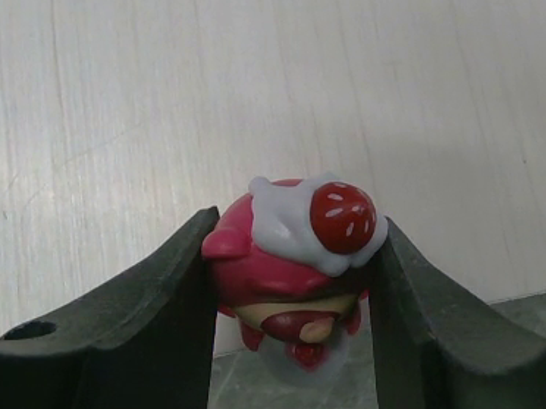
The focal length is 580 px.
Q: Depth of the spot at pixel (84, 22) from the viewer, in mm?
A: 178 mm.
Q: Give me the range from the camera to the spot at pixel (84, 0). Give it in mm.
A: 179 mm.
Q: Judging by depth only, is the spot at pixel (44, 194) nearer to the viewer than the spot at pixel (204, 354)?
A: No.
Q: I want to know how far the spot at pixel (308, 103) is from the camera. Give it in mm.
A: 176 mm.
